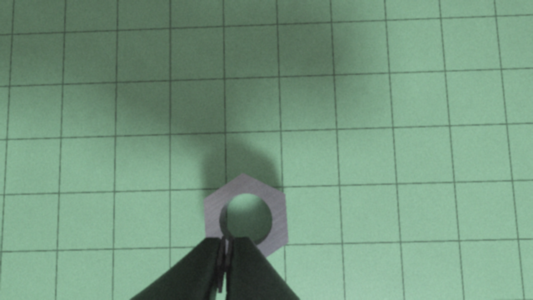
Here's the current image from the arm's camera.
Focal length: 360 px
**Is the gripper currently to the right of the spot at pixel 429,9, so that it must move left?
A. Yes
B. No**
B

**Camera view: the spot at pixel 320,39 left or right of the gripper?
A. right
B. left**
A

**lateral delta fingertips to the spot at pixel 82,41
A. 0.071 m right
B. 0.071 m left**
B

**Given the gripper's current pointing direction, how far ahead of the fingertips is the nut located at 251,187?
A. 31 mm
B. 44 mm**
A

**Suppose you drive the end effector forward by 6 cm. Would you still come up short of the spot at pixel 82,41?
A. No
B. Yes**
B

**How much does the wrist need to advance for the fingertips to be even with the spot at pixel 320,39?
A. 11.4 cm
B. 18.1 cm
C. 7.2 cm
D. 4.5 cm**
C

